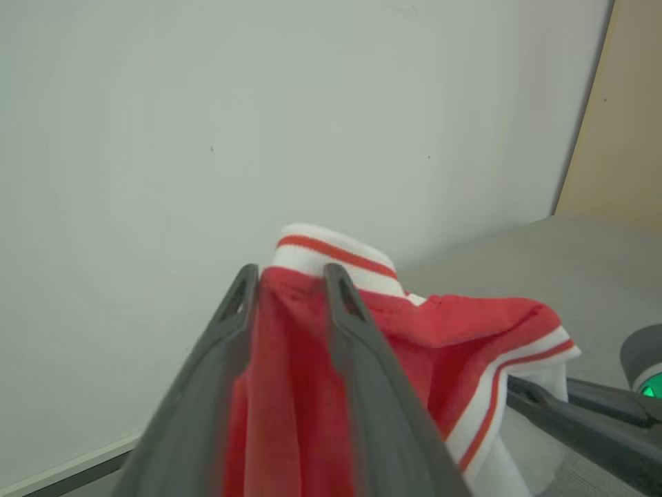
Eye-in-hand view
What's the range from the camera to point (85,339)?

481 millimeters

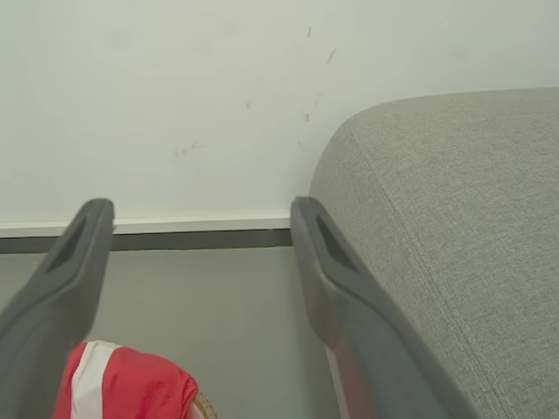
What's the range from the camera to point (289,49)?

631 millimeters

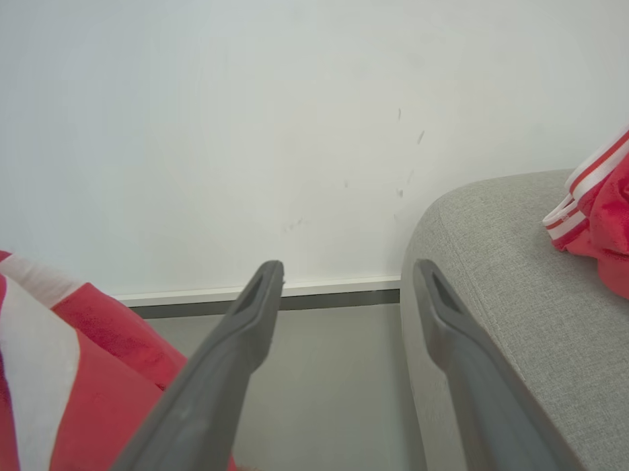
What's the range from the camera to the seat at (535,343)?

183 millimeters

